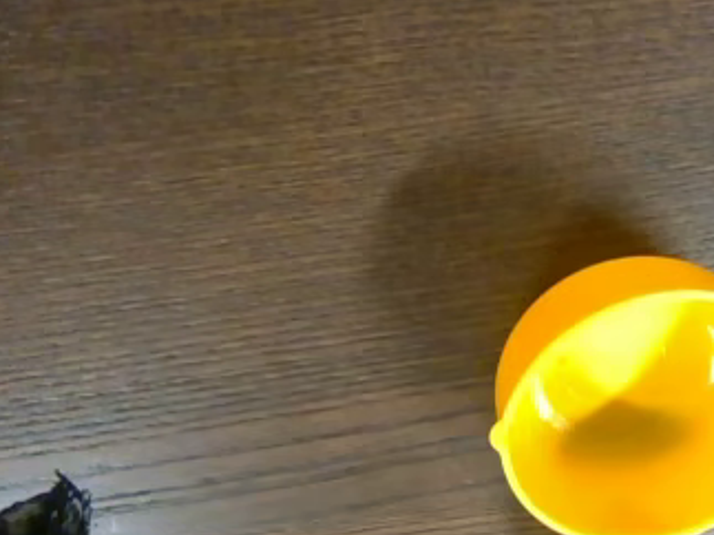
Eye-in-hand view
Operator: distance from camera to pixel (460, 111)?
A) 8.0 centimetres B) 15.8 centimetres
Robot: B)
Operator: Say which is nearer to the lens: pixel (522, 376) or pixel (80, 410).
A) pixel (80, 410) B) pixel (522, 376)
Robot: B)
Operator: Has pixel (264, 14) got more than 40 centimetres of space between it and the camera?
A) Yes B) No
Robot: B)
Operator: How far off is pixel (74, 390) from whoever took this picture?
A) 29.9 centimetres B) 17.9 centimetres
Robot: B)
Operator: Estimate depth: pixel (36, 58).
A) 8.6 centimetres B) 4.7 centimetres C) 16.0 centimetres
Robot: C)
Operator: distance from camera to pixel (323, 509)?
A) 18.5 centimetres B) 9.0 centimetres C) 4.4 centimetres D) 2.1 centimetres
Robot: A)
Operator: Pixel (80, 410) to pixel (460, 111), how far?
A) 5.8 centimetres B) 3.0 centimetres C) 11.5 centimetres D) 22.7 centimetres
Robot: C)
